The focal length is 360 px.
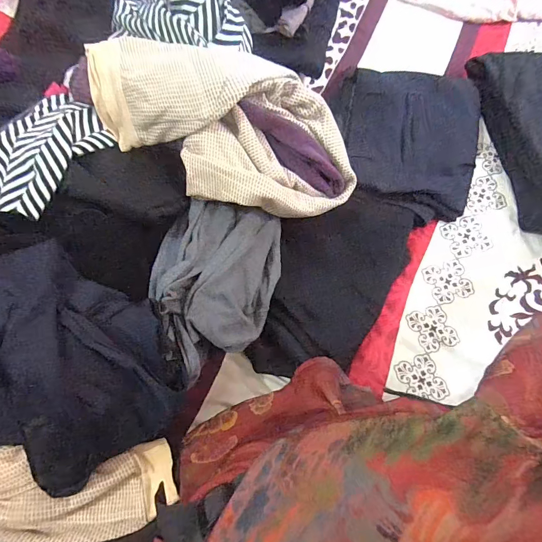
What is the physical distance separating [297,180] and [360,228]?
13.8 cm

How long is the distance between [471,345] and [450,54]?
0.565 meters

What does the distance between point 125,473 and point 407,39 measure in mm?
908

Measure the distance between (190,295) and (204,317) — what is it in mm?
34

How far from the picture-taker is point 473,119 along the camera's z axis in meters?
0.624

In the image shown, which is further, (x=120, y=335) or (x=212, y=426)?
(x=212, y=426)

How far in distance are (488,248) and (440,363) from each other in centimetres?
20.9

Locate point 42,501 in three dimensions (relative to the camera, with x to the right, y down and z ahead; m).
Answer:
(-0.274, 0.276, 0.433)

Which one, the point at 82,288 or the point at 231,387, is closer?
the point at 82,288

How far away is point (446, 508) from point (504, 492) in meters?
0.029

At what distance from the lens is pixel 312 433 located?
241 mm

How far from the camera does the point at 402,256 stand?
590 mm

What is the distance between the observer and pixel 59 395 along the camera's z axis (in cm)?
40.0

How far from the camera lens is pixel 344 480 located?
0.218 metres

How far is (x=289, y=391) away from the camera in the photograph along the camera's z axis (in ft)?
1.552

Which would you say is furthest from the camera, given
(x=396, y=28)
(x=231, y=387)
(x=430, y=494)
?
(x=396, y=28)

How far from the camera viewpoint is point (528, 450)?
0.191 meters

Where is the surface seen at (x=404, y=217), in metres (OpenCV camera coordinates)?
(0.216, -0.086, 0.585)

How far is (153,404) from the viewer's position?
435mm

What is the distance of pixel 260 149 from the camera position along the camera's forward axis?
483 mm

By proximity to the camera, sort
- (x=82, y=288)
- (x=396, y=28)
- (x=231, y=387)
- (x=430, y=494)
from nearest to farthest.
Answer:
1. (x=430, y=494)
2. (x=82, y=288)
3. (x=231, y=387)
4. (x=396, y=28)

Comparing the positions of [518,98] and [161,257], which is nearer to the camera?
[161,257]

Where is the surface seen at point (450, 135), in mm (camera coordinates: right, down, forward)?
(308, -232, 619)
